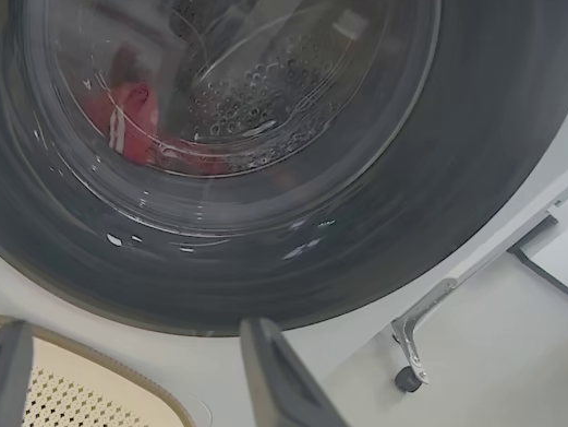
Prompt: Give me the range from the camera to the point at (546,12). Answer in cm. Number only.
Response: 38.2

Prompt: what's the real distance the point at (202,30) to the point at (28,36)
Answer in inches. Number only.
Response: 5.1

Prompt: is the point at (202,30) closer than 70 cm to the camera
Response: Yes.

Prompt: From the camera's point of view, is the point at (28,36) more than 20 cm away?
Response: Yes.

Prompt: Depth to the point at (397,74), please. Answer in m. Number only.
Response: 0.434

